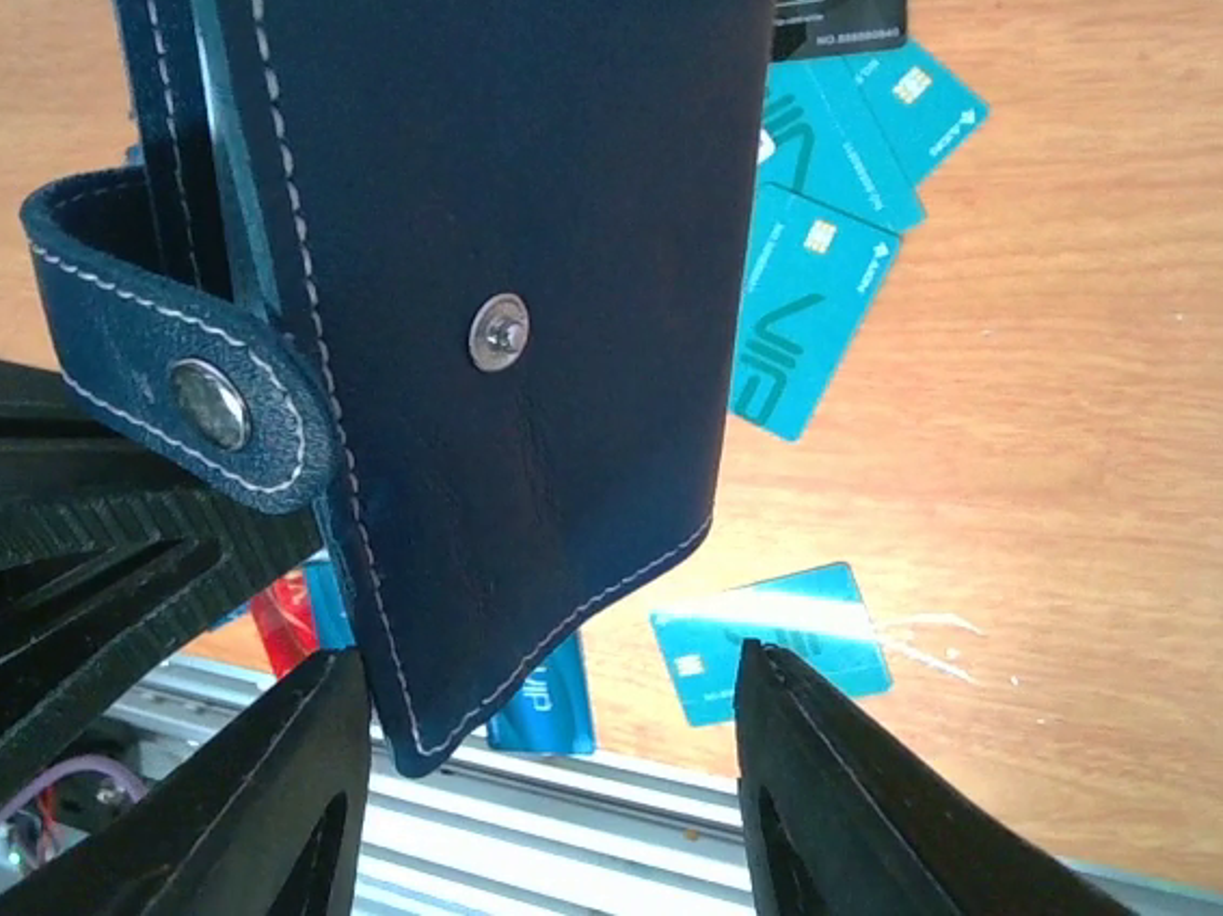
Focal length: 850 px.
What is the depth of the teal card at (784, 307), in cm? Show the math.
Actual span ≈ 8.3 cm
Opposite edges: (733, 410), (832, 211)
Apparent span = √((832 − 733)² + (410 − 211)²) = 222 px
Distance from the camera = focal length × actual span / apparent span = 850 × 8.3 / 222 = 31.8 cm
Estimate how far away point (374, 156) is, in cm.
7.2
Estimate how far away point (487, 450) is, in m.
0.096
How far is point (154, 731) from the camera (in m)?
0.474
